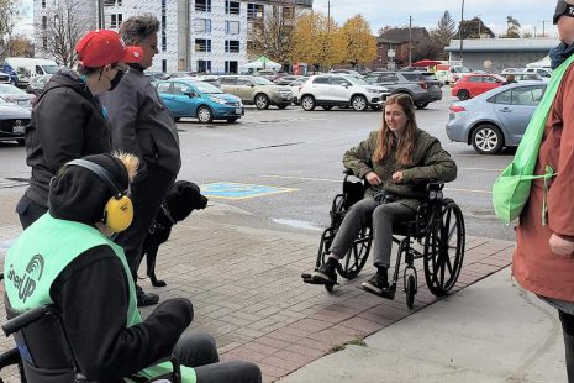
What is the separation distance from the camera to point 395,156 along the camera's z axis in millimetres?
5874

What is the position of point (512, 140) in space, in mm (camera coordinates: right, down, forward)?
(4587, -1038, 16185)

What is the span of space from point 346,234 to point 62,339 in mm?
3520

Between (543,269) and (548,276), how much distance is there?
4 cm

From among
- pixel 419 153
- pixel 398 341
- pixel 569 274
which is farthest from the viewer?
pixel 419 153

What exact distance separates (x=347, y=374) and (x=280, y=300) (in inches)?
60.0

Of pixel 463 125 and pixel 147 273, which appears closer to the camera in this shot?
pixel 147 273

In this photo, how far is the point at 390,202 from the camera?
5812mm

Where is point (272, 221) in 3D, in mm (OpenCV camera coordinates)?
(-172, 353, 9276)

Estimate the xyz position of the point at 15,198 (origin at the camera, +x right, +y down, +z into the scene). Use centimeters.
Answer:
(-365, 9, 1073)

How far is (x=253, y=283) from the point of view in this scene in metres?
6.35

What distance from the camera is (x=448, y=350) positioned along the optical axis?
4799mm

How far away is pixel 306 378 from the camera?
171 inches

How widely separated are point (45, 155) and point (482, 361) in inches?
106

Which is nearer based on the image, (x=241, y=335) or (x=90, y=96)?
(x=90, y=96)

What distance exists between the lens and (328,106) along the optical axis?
34351mm

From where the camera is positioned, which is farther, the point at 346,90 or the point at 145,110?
the point at 346,90

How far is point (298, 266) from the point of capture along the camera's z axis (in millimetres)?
6946

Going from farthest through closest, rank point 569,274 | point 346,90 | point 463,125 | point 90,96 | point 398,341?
point 346,90 > point 463,125 > point 398,341 > point 90,96 > point 569,274

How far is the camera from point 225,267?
22.6 feet

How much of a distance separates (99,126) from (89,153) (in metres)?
0.15

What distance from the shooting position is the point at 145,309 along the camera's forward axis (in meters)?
5.69

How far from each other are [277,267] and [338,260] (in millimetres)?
1354
